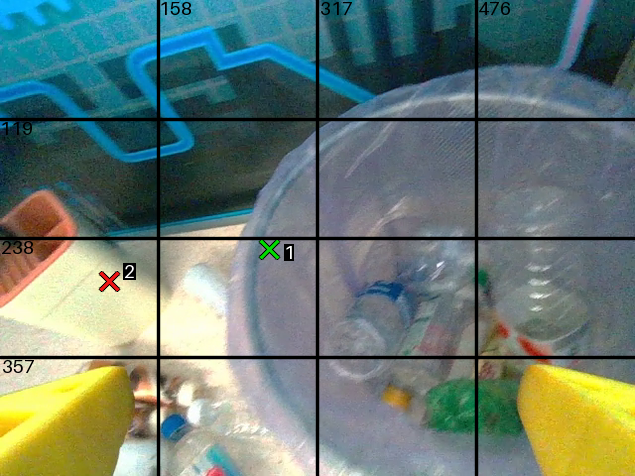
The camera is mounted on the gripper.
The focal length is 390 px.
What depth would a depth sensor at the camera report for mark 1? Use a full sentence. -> Mark 1 sits 265mm from the camera.
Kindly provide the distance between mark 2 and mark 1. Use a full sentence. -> Taking depth into account, mark 2 and mark 1 are 333mm apart.
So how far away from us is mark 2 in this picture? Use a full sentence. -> Measured from the camera, mark 2 is 496mm away.
